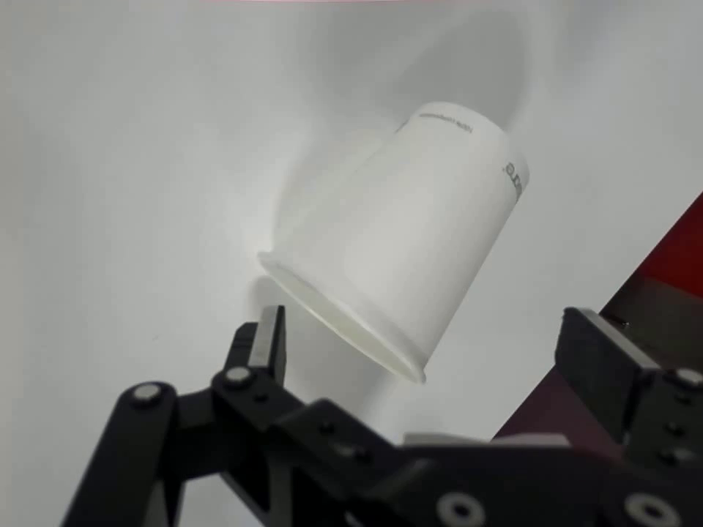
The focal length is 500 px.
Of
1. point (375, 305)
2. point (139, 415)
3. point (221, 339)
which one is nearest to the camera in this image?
point (139, 415)

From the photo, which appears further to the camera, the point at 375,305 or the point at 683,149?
the point at 683,149

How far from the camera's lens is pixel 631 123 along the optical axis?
0.929 ft

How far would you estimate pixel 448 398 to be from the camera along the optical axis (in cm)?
28.7

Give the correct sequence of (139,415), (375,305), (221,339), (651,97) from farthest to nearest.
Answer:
(651,97)
(221,339)
(375,305)
(139,415)

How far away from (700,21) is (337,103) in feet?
0.712

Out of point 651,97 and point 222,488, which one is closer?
point 222,488

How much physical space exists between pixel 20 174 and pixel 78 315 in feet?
0.182

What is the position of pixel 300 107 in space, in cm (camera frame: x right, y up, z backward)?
(-2.1, 6.3, -20.0)

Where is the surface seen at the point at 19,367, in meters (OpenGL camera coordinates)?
(-0.125, -0.039, -0.182)

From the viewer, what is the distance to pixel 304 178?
0.209 metres

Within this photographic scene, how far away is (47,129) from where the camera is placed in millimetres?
164

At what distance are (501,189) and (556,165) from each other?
0.099 meters

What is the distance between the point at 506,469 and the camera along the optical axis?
0.278ft

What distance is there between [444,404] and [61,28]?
249 mm

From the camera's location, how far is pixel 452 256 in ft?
0.572

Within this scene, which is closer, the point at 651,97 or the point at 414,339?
the point at 414,339

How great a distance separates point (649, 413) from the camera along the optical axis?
0.101 meters

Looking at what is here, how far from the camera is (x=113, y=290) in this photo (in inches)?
7.43

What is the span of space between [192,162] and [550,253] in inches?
7.88

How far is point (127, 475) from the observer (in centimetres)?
8.1

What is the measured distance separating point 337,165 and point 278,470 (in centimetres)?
14.5

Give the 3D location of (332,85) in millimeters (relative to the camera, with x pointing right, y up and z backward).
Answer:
(-8, 72, -203)
